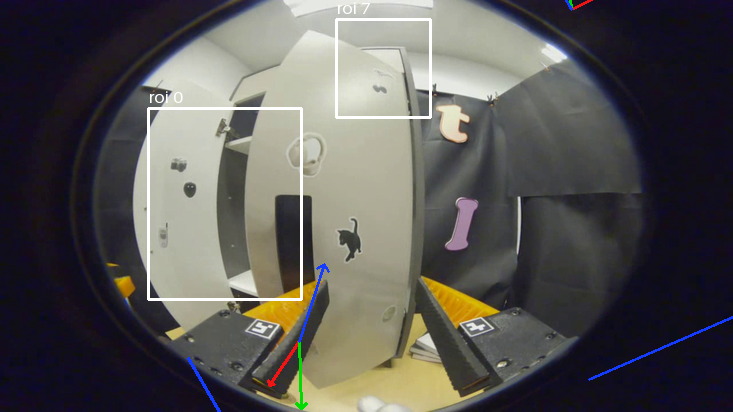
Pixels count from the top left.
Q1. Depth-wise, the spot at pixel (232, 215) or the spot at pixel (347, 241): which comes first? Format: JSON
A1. {"value": "spot at pixel (347, 241)"}

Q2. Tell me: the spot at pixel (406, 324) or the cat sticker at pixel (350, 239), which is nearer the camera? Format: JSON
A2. {"value": "cat sticker at pixel (350, 239)"}

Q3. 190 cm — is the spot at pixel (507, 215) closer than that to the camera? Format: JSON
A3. {"value": true}

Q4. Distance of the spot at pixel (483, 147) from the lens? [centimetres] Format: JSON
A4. {"value_cm": 78.1}

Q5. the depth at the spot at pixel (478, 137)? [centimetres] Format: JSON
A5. {"value_cm": 78.3}

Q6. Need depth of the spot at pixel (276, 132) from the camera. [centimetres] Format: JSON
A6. {"value_cm": 19.0}

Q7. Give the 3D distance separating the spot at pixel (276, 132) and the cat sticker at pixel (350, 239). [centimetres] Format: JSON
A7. {"value_cm": 18.9}

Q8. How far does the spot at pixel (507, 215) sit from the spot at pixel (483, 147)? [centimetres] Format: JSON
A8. {"value_cm": 42.8}

